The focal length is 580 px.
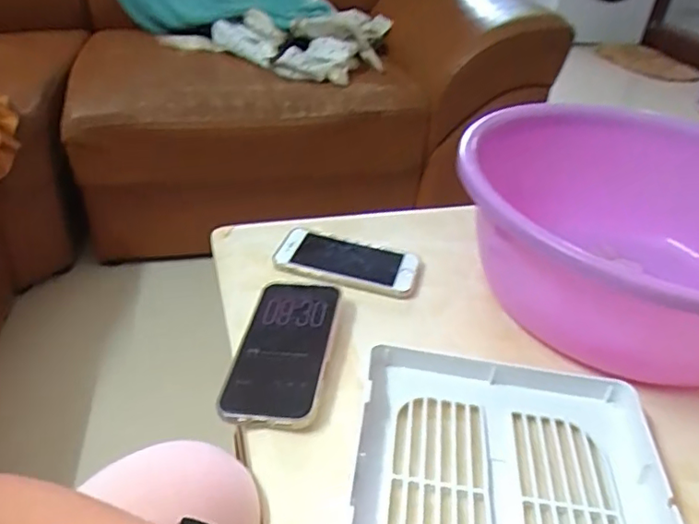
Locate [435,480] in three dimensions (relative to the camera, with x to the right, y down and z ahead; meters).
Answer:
(0.056, 0.142, 0.375)

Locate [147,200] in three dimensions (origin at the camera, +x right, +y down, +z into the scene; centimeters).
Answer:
(-41.1, -12.5, 117.1)

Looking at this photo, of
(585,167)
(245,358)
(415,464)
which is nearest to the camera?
(415,464)

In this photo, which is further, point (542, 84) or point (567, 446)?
point (542, 84)

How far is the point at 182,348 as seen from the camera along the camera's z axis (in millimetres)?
1294

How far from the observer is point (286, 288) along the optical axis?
512 mm

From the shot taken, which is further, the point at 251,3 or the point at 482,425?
the point at 251,3

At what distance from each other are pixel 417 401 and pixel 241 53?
1.055 metres

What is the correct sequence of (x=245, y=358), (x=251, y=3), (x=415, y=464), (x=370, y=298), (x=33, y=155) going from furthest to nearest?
1. (x=251, y=3)
2. (x=33, y=155)
3. (x=370, y=298)
4. (x=245, y=358)
5. (x=415, y=464)

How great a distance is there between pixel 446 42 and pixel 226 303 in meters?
0.978

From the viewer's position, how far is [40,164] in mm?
1028

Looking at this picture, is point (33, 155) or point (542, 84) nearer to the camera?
point (33, 155)

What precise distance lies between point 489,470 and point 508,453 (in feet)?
0.077

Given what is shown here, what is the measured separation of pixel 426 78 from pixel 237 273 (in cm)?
87.4

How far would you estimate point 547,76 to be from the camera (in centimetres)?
118.0

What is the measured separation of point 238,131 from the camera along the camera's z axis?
1.082 m

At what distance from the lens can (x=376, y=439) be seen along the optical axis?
0.385 m

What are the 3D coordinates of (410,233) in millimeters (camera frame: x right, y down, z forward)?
(70, -32, 656)

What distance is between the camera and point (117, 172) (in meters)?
1.105

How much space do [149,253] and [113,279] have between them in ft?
0.321

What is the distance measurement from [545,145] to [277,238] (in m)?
0.284

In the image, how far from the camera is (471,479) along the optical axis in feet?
1.236

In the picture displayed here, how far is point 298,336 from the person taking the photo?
1.522 ft
